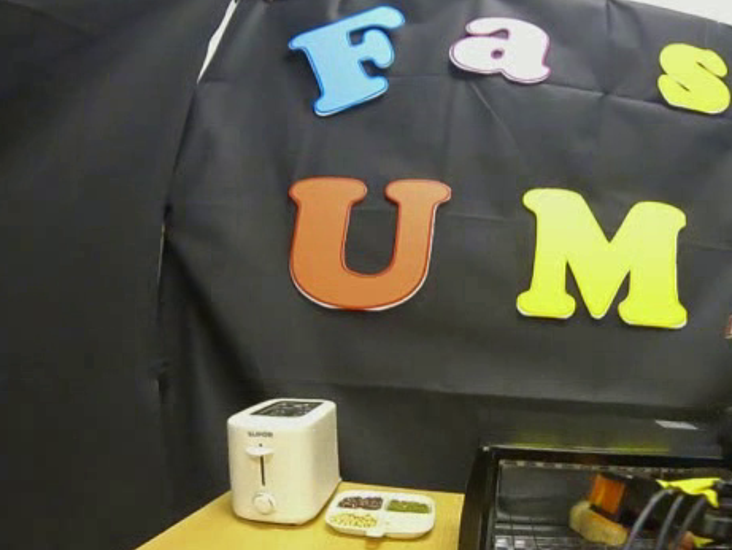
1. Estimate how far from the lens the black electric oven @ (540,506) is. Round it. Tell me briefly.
Maybe 0.51 m.
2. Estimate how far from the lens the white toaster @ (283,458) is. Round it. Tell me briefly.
Maybe 0.58 m.
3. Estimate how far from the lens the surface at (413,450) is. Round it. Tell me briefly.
Maybe 0.83 m.
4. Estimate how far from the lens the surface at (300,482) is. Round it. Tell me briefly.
Maybe 0.58 m.
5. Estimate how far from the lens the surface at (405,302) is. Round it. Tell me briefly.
Maybe 0.90 m.
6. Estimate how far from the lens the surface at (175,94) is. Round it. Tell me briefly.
Maybe 0.98 m.
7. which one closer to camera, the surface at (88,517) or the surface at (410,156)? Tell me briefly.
The surface at (88,517), by the look of it.
